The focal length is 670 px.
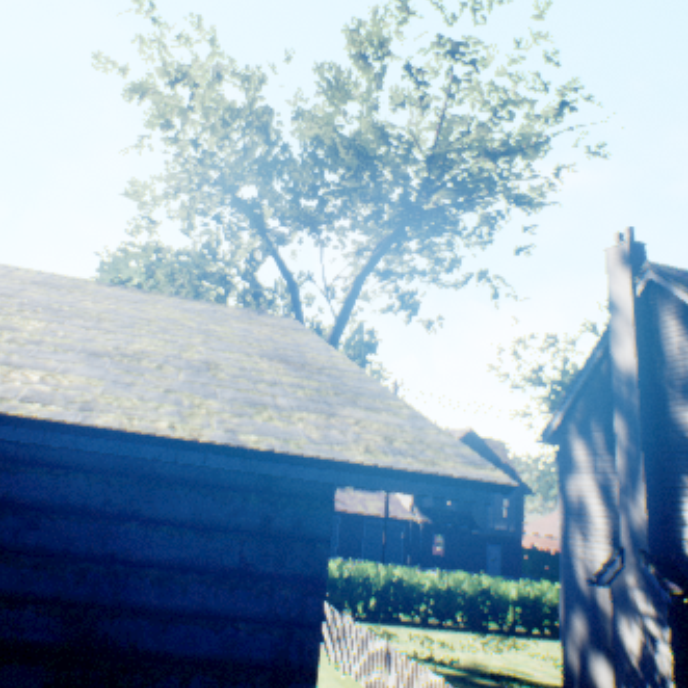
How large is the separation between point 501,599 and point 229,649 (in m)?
29.0

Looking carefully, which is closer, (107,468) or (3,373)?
(3,373)

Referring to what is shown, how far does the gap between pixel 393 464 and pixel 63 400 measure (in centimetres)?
174

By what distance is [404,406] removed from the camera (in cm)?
527

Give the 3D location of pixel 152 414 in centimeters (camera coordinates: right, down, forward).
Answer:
(-101, 34, 358)

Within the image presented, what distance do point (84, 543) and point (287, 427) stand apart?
1548 mm

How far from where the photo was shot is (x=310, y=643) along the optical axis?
4.68 m

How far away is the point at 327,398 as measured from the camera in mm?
4956

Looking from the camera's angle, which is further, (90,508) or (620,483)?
(620,483)

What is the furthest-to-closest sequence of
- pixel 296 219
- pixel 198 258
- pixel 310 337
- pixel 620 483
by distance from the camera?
pixel 198 258 → pixel 296 219 → pixel 620 483 → pixel 310 337

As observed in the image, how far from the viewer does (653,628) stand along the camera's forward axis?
1751 centimetres

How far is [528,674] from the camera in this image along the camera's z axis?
76.0 ft

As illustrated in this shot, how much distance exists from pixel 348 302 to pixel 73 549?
22.5 metres

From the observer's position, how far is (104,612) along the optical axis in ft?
14.2

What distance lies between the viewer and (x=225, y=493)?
4650mm

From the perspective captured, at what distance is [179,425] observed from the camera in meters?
3.50

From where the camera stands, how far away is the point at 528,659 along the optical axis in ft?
83.7

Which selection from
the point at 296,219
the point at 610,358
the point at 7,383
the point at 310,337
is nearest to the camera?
the point at 7,383

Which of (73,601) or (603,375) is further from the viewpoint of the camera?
(603,375)

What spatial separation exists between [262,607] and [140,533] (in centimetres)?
92

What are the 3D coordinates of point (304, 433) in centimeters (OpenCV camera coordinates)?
(-23, 46, 387)

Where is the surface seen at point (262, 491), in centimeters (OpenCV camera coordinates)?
(-56, 94, 473)

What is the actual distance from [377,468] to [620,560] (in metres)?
17.1
